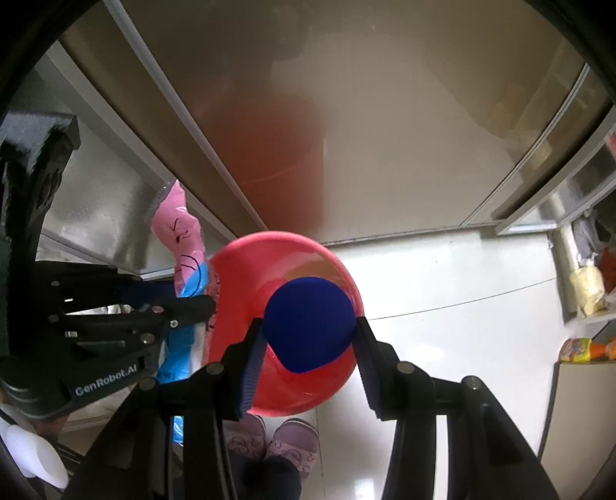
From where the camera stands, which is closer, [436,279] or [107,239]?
[107,239]

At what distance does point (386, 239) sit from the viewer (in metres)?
0.450

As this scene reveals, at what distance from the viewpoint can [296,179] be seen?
0.230 m

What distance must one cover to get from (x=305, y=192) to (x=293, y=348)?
0.646 feet

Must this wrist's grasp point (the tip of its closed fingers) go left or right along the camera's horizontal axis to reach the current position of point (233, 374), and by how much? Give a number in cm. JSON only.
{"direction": "left", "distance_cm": 2.6}

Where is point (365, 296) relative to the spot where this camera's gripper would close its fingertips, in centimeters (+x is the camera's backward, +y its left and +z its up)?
(-29.9, -10.8, -3.0)

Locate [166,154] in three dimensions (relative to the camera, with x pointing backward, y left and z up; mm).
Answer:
(-160, 123, 94)

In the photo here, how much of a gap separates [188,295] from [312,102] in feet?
0.511

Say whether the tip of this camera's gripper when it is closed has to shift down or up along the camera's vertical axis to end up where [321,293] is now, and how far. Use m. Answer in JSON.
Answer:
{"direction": "up", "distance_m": 0.022}

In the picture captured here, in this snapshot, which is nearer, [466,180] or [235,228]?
[466,180]

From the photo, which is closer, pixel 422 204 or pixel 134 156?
pixel 134 156

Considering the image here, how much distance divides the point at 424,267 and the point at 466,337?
0.577 ft

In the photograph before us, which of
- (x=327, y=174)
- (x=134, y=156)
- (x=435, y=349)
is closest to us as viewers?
(x=134, y=156)

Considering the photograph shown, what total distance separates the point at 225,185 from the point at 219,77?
0.126 m

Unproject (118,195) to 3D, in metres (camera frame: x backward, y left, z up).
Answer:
(-0.183, 0.205, 0.071)

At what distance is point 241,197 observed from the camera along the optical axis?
24.9 cm

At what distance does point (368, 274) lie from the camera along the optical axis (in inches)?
17.26

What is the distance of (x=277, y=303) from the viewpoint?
4.01 inches

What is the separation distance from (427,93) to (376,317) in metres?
0.373

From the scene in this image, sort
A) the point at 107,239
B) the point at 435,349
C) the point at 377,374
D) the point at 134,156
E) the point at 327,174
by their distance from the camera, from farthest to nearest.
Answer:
the point at 435,349 → the point at 107,239 → the point at 327,174 → the point at 134,156 → the point at 377,374

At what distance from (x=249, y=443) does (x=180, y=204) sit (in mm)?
451

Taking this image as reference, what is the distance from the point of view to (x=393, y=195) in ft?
0.899

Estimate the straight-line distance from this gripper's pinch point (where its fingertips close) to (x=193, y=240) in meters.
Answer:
0.093

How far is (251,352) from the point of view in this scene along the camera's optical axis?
81 millimetres

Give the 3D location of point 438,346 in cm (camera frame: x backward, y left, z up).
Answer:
(-38.0, -25.3, -16.6)

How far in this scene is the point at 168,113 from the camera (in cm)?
12.1

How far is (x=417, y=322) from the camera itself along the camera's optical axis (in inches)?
15.72
